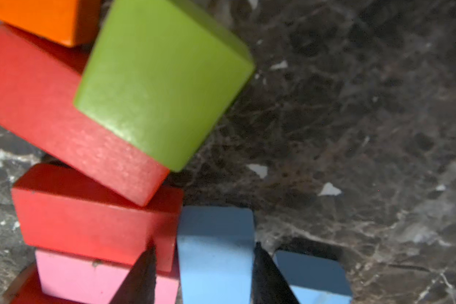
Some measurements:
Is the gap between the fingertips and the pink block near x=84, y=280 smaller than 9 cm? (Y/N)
Y

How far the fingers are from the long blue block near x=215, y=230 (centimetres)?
roughly 1.3 cm

